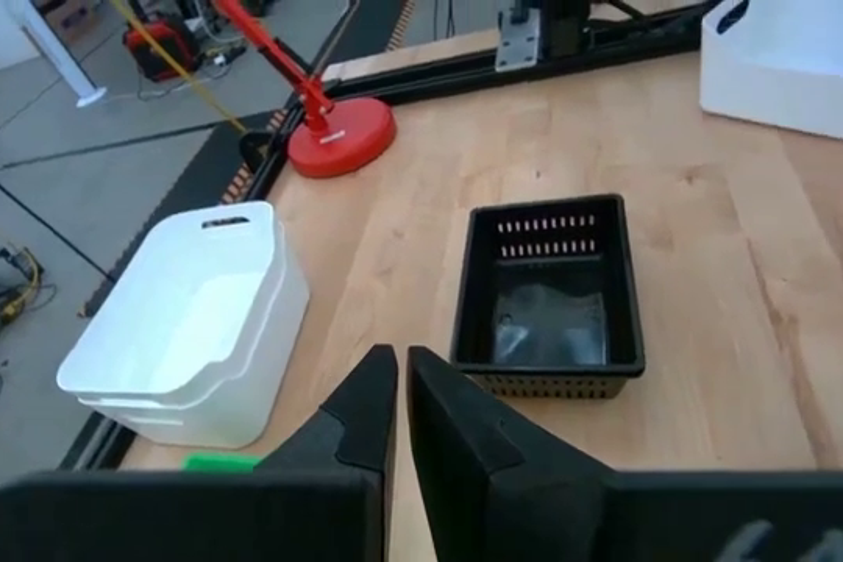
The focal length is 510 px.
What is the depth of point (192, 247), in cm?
50.6
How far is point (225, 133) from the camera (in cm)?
274.7
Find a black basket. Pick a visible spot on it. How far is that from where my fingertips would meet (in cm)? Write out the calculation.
Where the fingertips would meet: pixel (404, 374), depth: about 11.0 cm
Black basket: pixel (548, 247), depth: about 41.8 cm
Ahead = object depth - fingertip depth = 41.8 - 11.0 = 30.8 cm
Right of the fingertips: about 14.8 cm
Down from the fingertips: about -5.1 cm
Distance = sqrt(ahead^2 + right^2 + down^2) = sqrt(30.8^2 + 14.8^2 + (-5.1)^2) = 34.5 cm
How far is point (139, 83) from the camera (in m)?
3.783
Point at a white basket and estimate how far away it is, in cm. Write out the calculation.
Position in the image: (139, 369)
Opposite edges: (123, 275), (286, 363)
Size in pixels = sqrt((286 - 123)^2 + (363 - 275)^2) = 185 px
True size: about 17.0 cm
Distance from the camera = focal length * true size / size in pixels = 510 * 17.0 / 185 = 46.9 cm
